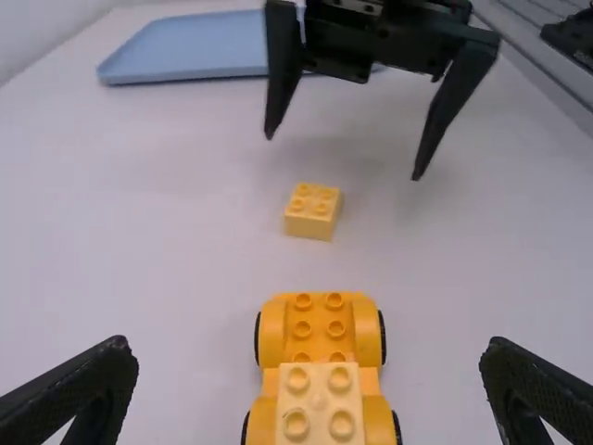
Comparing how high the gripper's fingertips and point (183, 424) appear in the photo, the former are higher.
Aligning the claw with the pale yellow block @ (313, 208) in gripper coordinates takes 1 cm right and 2 cm down.
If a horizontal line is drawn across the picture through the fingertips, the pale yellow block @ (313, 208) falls above it.
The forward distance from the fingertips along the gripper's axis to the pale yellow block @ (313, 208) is 15 cm.
